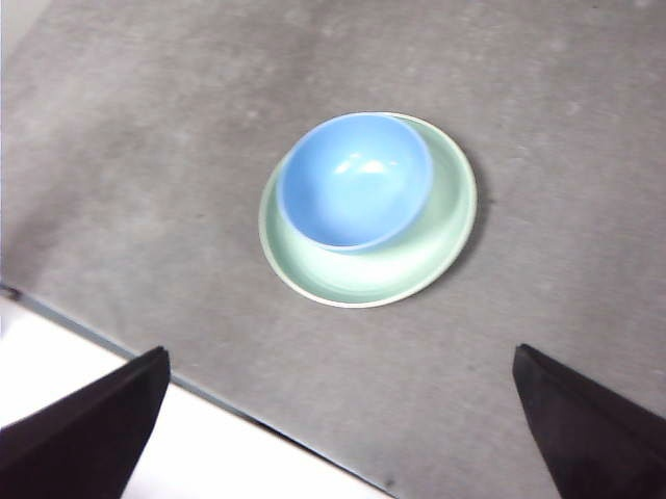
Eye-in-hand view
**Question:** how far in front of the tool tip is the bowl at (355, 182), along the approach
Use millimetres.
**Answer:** 350 mm.

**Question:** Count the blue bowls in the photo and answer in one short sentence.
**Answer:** There is one blue bowl.

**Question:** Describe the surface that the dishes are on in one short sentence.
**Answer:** The dishes are on a mottled grey-brown surface that looks like concrete or stone.

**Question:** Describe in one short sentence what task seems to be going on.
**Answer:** The gripper seems to be either stacking the dishes or about to pick one up.

